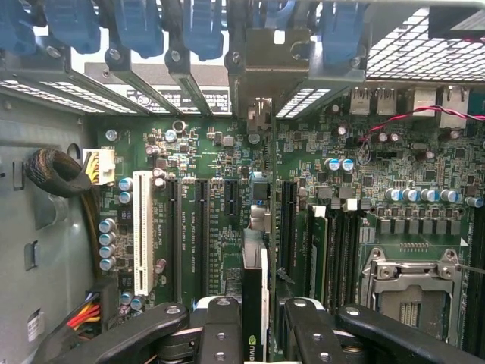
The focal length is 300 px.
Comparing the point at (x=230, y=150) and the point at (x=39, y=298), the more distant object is the point at (x=230, y=150).
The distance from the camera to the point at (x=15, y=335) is 14.6 centimeters.
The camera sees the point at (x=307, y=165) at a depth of 21.3 centimeters.
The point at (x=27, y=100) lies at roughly 14.5 centimeters from the camera.
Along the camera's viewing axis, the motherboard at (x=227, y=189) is 21.2 centimeters out.
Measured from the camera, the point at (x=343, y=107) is 20.2 centimeters away.
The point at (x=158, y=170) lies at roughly 20.5 centimeters from the camera.
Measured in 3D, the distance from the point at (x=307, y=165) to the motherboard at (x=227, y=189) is 6.0 centimeters.
